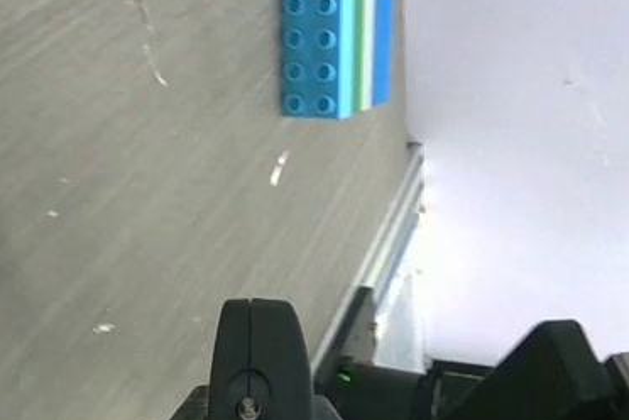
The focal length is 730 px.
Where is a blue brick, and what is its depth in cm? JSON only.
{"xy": [315, 36], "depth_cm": 37.0}
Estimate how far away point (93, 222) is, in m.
0.250
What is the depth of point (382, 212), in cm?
61.3
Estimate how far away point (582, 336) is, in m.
0.167
